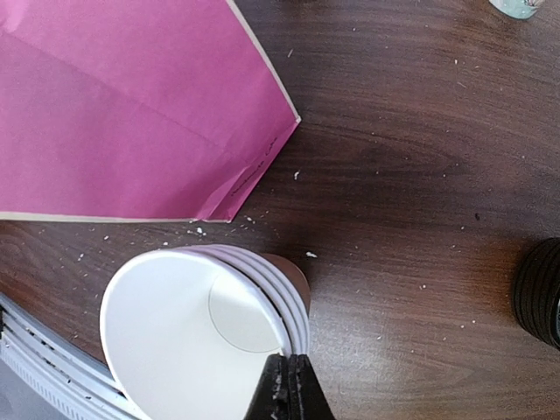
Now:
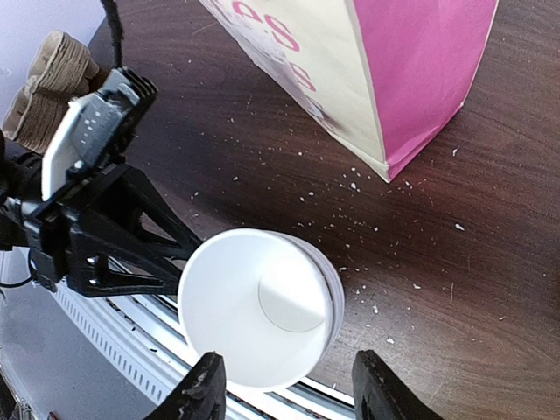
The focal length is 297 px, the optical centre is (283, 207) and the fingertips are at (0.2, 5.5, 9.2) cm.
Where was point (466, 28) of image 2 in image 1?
[203, 81]
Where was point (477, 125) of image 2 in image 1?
[321, 139]
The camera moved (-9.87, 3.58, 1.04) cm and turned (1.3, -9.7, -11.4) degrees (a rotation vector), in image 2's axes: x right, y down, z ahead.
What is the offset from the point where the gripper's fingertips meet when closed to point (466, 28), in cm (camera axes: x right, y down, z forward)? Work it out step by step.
Match in image 1: (203, 81)
Lens distortion: too large to triangulate
Estimated depth ≈ 11.5 cm
Right of the camera ≈ 9.6 cm
Down from the camera ≈ -9.3 cm
From the fingertips = (right, down, depth) − fingertips = (9.6, -9.3, 11.5) − (0.2, 5.5, 9.2) = (9.4, -14.8, 2.3) cm
If I closed now, would that point be between the fingertips? no
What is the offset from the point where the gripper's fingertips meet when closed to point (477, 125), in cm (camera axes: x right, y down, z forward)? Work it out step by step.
Match in image 1: (321, 139)
Lens distortion: too large to triangulate
Estimated depth ≈ 23.4 cm
Right of the camera ≈ 18.4 cm
Down from the camera ≈ -7.8 cm
From the fingertips = (right, down, depth) − fingertips = (18.4, -7.8, 23.4) − (0.2, 5.5, 9.2) = (18.2, -13.3, 14.2) cm
If I closed now, would that point be between the fingertips? no
